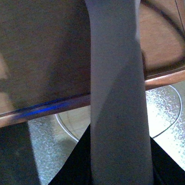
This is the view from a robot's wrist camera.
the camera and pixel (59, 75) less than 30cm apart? yes
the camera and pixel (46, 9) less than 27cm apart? yes
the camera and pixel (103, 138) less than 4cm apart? no
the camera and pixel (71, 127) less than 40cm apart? no
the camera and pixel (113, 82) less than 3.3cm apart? no
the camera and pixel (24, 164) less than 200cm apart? yes
